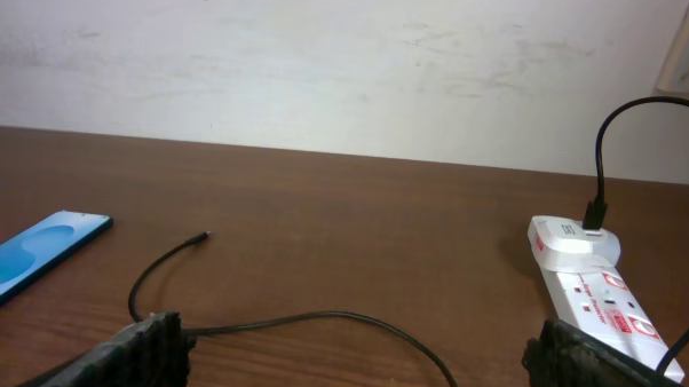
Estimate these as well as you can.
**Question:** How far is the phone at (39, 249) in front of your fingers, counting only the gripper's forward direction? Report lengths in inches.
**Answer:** 9.7

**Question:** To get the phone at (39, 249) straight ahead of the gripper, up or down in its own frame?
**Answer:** down

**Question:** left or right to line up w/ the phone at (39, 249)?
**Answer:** left

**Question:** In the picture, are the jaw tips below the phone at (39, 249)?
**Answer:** yes

